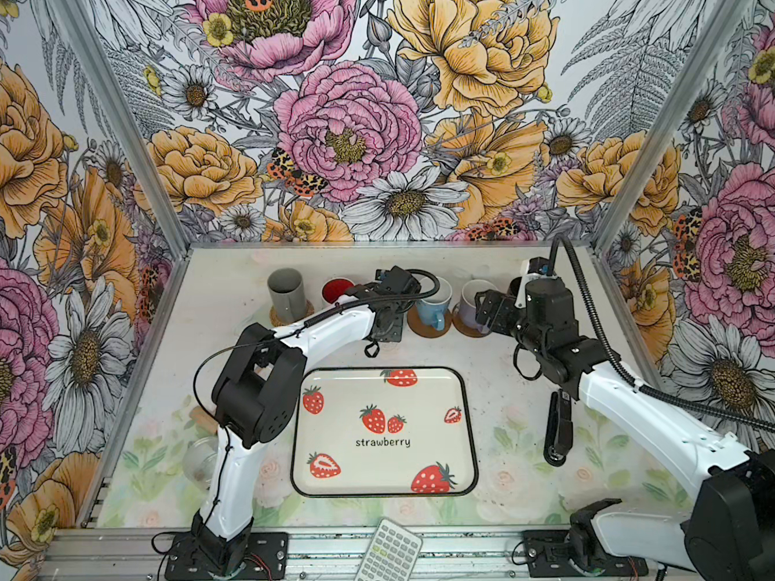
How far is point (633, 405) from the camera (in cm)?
51.8
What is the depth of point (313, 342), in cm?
59.0
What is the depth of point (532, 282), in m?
0.68
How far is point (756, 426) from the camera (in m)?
0.45
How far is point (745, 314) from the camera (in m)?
0.80
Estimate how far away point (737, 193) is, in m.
0.82
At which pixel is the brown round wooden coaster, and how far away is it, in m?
(458, 324), 1.077 m
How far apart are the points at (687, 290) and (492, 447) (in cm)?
54.4
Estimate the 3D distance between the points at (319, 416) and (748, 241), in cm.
87.3
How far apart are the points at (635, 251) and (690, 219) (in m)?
0.20
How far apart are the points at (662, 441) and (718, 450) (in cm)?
5.1
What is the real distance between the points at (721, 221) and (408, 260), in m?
0.70
